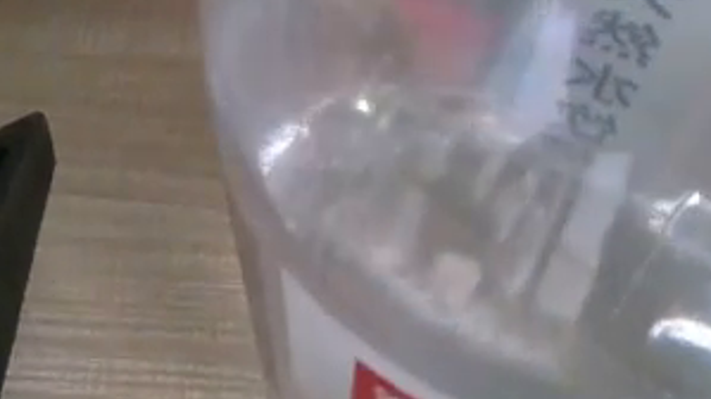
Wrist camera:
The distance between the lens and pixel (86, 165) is twenty-one centimetres.
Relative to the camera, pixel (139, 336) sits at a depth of nineteen centimetres.
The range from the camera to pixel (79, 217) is twenty-one centimetres.
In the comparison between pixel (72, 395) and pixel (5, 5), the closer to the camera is pixel (72, 395).
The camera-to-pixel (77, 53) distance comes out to twenty-three centimetres.
